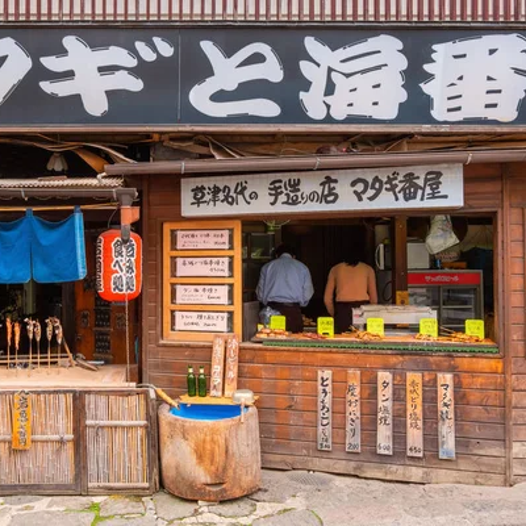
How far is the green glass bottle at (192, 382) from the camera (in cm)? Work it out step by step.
Opposite edges: (190, 364), (191, 397)
Real span ≈ 41.0 cm
Span in the image = √((191 - 190)² + (397 - 364)²) = 33 px
Focal length ≈ 540 px
Distance from the camera = focal length · real span / span in the image = 540 · 41.0 / 33 = 670.9 cm
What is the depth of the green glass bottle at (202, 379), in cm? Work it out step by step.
Opposite edges: (201, 365), (202, 397)
Real span ≈ 39.8 cm
Span in the image = √((202 - 201)² + (397 - 365)²) = 32 px
Distance from the camera = focal length · real span / span in the image = 540 · 39.8 / 32 = 671.6 cm
